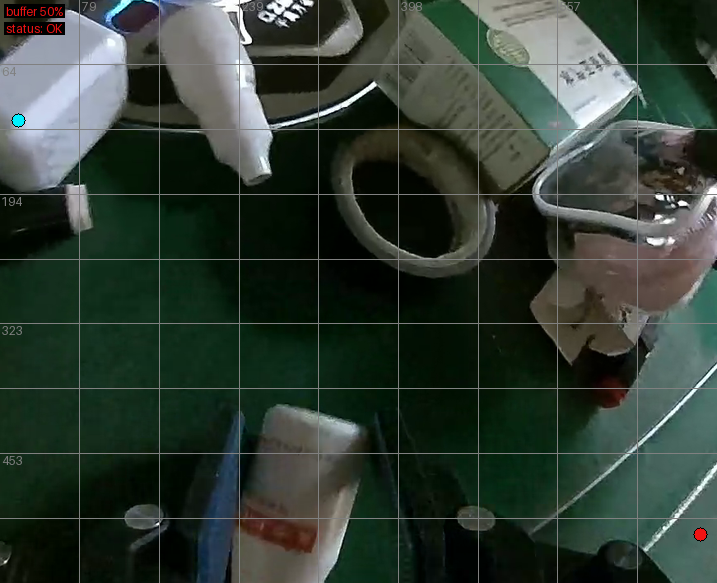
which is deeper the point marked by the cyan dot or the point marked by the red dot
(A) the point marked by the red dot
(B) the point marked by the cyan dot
(A)
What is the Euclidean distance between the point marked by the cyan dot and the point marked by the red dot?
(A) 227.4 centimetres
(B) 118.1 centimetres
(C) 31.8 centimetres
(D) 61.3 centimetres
(C)
